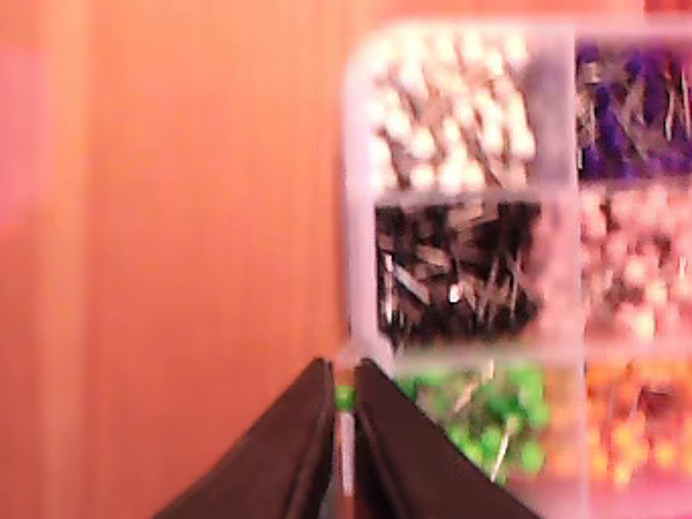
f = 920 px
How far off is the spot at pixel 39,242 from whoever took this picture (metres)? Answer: ~0.140 m.
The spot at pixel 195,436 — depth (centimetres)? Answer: ~14.8 cm.
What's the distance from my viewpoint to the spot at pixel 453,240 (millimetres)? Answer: ~141 mm.
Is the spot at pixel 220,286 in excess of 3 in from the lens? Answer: Yes.
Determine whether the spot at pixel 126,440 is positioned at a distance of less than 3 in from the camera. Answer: No.
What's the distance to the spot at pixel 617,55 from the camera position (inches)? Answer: ~6.0 in.
